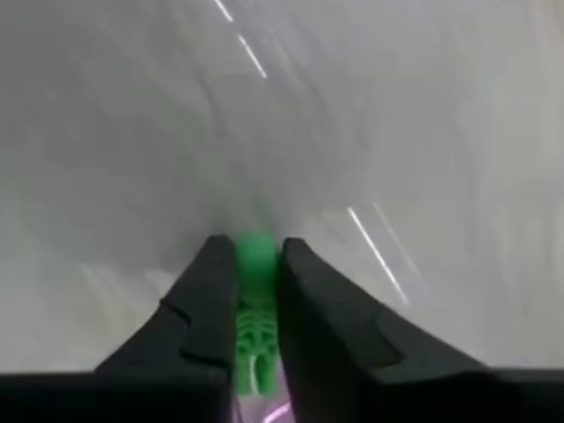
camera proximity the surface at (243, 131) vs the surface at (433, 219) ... the surface at (243, 131)
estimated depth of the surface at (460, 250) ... 12.9 cm
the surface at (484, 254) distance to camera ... 13.2 cm
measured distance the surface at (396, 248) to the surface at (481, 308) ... 3.2 cm
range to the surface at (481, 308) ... 13.8 cm
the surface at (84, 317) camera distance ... 10.5 cm
